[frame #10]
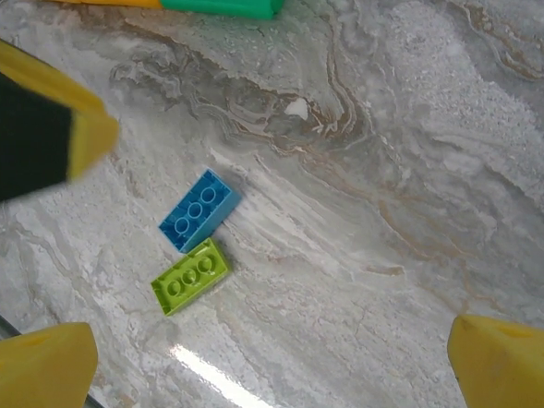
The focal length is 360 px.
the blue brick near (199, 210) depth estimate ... 11.7in.
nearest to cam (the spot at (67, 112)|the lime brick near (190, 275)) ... The spot at (67, 112).
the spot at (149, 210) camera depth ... 12.9in.
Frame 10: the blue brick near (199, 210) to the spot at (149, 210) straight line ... 2.4in.
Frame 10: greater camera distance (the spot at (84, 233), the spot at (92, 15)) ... The spot at (92, 15).
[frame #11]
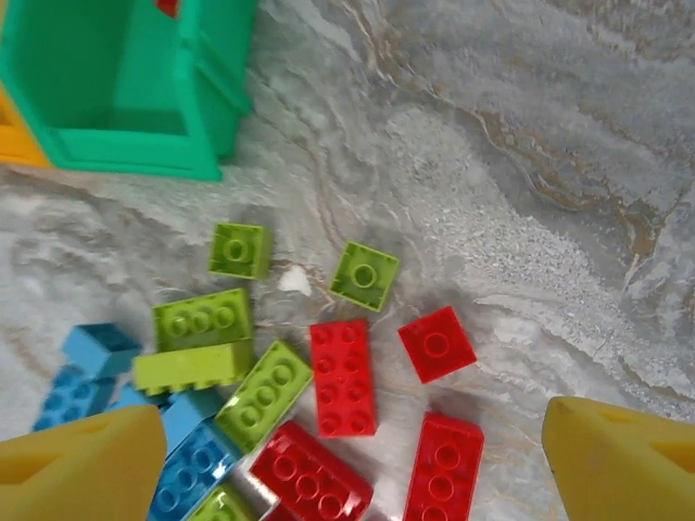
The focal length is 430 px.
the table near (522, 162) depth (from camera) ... 9.7in.
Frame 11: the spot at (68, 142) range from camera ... 10.3in.
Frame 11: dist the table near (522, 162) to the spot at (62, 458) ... 9.8in.
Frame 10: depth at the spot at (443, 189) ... 9.9in.
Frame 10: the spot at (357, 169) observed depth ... 10.8in.
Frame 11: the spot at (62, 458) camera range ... 2.7in.
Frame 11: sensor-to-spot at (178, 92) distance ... 8.5in.
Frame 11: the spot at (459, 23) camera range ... 10.4in.
